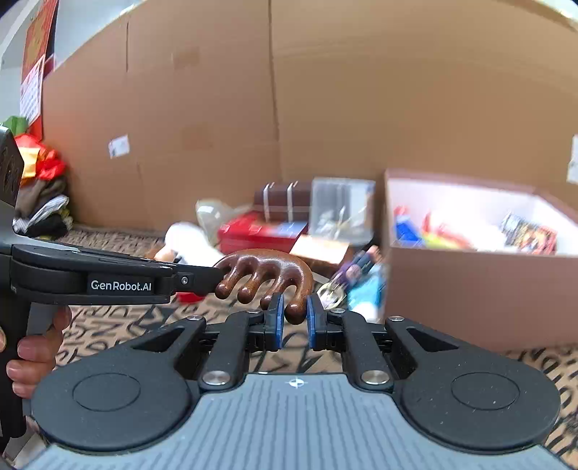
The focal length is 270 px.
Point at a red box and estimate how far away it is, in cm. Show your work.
Pixel: (244, 232)
Edge pixels: (217, 233), (305, 231)
Apparent span = sqrt((305 - 217)^2 + (233 - 231)^2) = 88 px
Actual span ≈ 14.6 cm
Depth = focal length * actual span / apparent span = 270 * 14.6 / 88 = 44.8 cm
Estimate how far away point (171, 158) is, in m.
0.51
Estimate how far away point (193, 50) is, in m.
0.41
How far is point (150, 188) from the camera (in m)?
0.55
